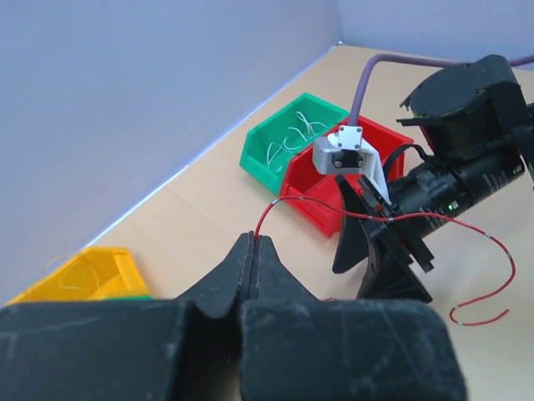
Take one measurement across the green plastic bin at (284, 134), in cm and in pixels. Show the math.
True size ≈ 18.3 cm
Opposite edges: (253, 175), (320, 98)
Size in pixels = √((320 − 253)² + (175 − 98)²) = 102 px
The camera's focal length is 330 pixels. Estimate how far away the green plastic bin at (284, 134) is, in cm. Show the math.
Distance from the camera = focal length × true size / size in pixels = 330 × 18.3 / 102 = 59.2 cm
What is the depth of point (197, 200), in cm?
62.4
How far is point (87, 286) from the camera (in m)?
0.528
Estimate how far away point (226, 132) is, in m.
0.744
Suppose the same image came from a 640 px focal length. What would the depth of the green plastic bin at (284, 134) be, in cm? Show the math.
Distance from the camera = focal length × true size / size in pixels = 640 × 18.3 / 102 = 114.8 cm
